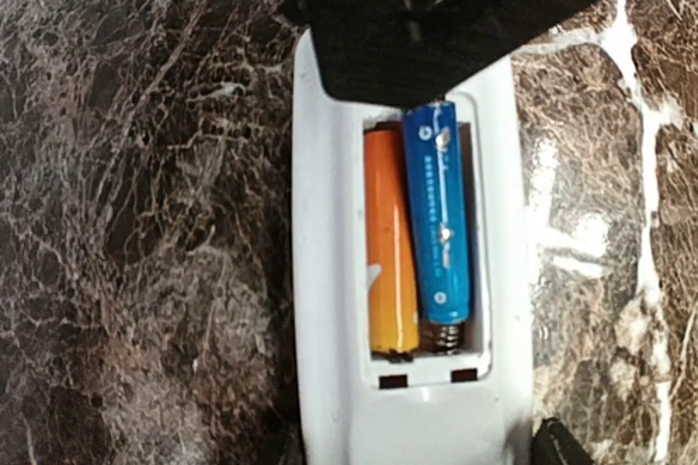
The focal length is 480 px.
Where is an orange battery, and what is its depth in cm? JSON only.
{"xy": [389, 250], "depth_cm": 8.9}
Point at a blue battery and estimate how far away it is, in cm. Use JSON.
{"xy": [430, 125], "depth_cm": 8.9}
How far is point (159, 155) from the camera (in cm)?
10.3
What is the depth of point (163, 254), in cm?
9.9
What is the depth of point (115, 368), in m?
0.091
